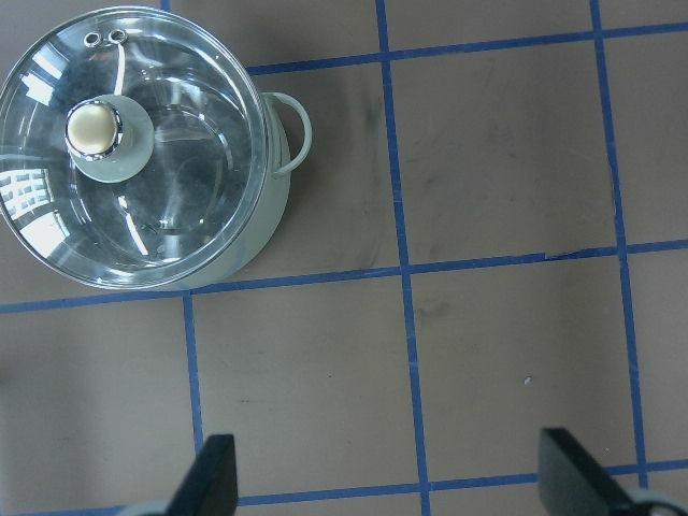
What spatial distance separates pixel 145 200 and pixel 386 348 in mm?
290

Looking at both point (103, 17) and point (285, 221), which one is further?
point (285, 221)

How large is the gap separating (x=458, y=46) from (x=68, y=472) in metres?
0.640

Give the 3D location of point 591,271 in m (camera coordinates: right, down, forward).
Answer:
(0.261, 0.018, 0.537)

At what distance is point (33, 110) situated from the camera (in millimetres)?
437

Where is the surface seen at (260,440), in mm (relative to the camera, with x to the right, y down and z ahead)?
(-99, 204, 546)

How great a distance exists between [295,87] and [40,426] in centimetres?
47.3

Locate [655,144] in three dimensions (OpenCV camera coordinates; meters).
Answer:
(0.330, -0.119, 0.536)

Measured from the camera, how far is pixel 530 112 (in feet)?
1.771

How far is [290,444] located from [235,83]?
1.235ft

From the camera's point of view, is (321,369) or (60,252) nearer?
(60,252)

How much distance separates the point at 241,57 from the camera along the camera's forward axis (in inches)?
21.58

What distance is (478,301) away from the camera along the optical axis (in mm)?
541

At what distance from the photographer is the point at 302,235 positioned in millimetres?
546

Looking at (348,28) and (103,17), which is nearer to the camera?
(103,17)

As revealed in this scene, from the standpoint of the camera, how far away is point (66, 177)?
0.461 meters

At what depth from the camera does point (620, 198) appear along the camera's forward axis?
537 millimetres

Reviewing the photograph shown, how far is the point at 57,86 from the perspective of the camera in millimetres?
443

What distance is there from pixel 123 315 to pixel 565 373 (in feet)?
1.607

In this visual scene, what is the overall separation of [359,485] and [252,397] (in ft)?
0.499

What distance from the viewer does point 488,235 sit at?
0.541m
